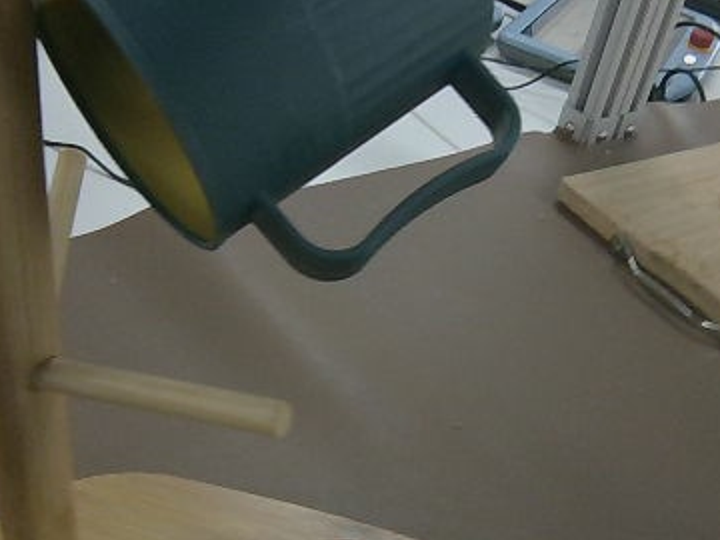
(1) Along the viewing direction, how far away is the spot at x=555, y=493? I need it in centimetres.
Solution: 42.9 cm
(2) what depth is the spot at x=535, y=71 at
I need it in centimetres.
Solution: 106.4 cm
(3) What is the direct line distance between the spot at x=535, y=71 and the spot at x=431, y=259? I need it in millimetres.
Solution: 571 mm
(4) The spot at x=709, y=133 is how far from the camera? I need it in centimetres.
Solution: 75.7 cm
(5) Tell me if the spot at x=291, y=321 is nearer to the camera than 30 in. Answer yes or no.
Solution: yes
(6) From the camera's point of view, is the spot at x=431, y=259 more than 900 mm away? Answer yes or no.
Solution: no
